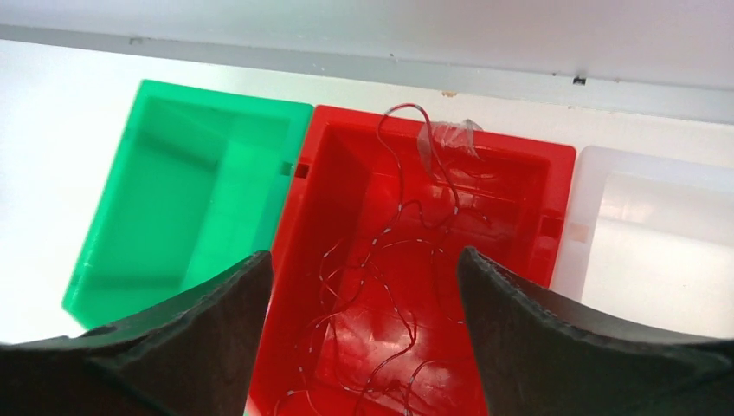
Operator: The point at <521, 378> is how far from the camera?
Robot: That's 8.8 cm.
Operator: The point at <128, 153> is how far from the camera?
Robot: That's 22.1 cm.
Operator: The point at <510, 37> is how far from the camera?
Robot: That's 22.7 cm.
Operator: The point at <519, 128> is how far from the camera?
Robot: That's 23.5 cm.
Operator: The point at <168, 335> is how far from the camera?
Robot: That's 7.1 cm.
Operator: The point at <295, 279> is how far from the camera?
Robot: That's 18.9 cm.
